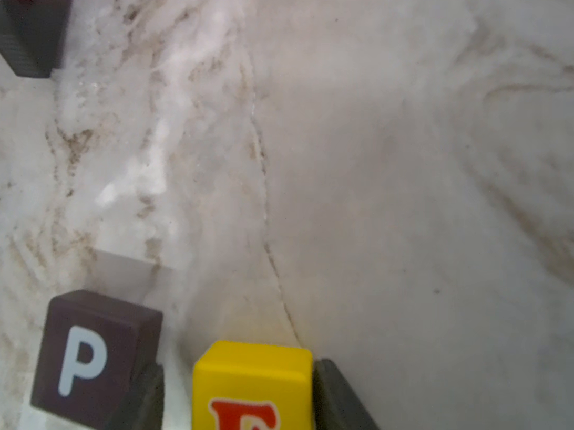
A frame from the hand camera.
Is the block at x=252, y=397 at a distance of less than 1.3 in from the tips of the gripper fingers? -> Yes
